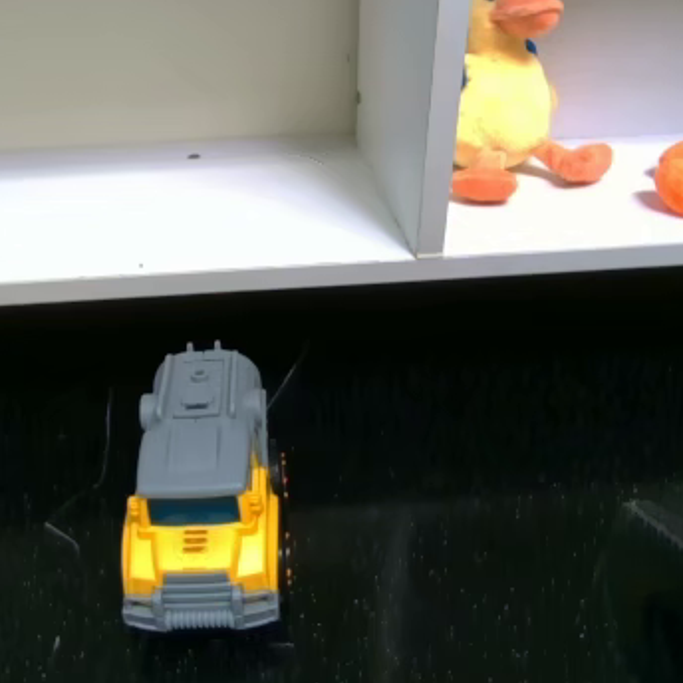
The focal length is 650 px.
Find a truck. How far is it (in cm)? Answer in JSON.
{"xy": [205, 541], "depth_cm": 22.3}
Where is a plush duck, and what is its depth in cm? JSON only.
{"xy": [509, 96], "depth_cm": 33.2}
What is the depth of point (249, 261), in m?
0.299
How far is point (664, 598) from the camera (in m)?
0.082
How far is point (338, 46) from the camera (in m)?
0.428
